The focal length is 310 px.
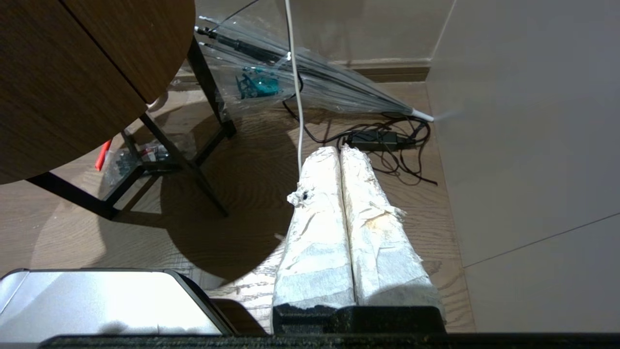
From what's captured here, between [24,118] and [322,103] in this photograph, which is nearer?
[24,118]

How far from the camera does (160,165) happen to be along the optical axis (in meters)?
0.766

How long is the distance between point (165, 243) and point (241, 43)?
49.6 centimetres

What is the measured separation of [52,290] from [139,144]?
474mm

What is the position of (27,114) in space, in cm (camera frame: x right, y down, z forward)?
(-23.4, -5.1, 25.4)

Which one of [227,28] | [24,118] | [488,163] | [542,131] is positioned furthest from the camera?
[227,28]

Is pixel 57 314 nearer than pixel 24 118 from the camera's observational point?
No

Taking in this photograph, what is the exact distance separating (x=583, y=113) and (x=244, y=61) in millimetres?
625

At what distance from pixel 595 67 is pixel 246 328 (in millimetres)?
710

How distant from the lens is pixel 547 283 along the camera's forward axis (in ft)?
1.368

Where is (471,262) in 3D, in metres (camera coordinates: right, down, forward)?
(0.331, 0.179, 0.640)

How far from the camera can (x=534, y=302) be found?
0.443 meters

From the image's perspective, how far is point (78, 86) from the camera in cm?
26.7

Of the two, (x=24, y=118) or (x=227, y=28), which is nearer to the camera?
(x=24, y=118)

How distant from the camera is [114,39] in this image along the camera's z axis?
0.270 metres

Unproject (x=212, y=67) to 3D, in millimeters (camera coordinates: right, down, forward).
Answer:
(-226, -250, 713)

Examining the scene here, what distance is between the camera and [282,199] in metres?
0.757

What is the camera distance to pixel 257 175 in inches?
30.76

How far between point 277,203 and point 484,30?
1.796ft

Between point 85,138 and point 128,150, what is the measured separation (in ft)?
1.864

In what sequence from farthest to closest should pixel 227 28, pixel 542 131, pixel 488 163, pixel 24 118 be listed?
pixel 227 28 > pixel 488 163 > pixel 542 131 > pixel 24 118

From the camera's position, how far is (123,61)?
28.8cm

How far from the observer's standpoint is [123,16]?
0.883 ft
